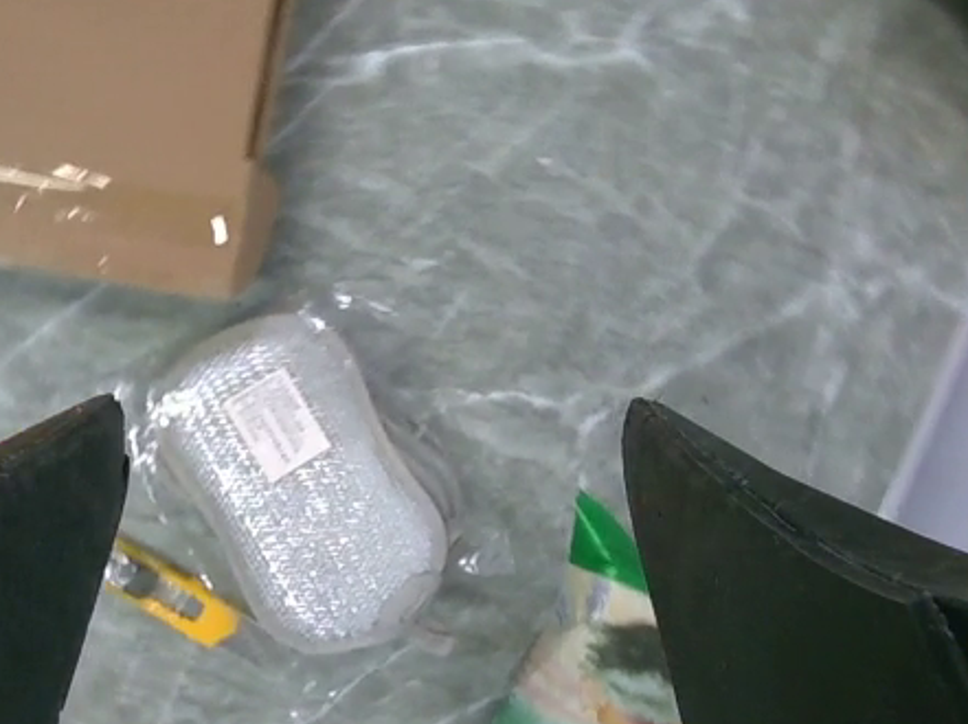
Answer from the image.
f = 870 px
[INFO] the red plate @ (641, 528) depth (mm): No red plate in view.
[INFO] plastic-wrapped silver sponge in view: Yes.
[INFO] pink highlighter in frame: No.
